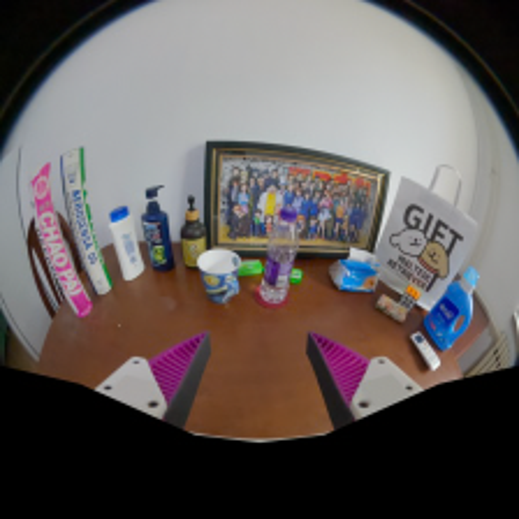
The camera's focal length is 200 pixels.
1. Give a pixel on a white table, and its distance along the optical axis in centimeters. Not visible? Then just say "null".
null
2. Do you have the tabletop in sight? (Y/N)
Y.
3. Could you estimate how far the bottle @ x=279, y=262 is from the camera in centimeters? Not visible? Then just say "null".
~40.7 cm.
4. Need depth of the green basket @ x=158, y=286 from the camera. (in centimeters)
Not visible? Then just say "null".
null
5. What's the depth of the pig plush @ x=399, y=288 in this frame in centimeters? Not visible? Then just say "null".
null
6. will need to grip the mug @ x=221, y=274, how wide is it
(in centimeters)
Not visible? Then just say "null".
~7.7 cm.
